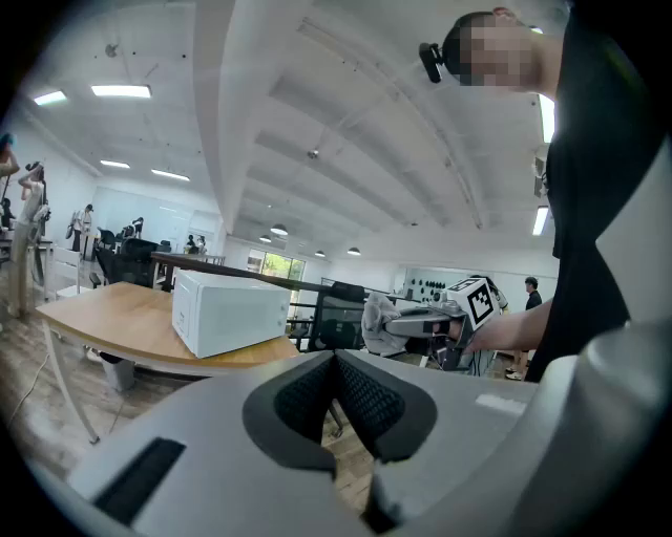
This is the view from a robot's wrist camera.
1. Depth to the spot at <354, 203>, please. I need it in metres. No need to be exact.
4.98 metres
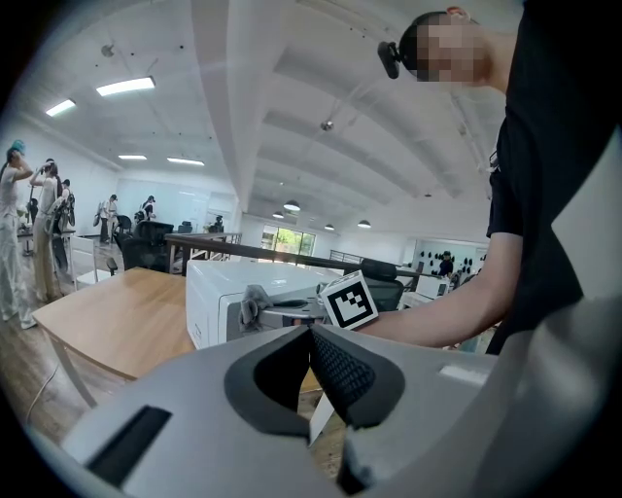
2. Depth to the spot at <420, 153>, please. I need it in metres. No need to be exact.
2.49 metres
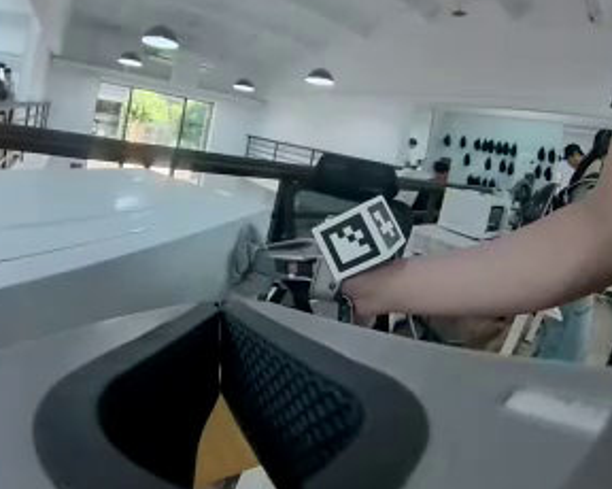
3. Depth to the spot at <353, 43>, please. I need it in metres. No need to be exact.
5.26 metres
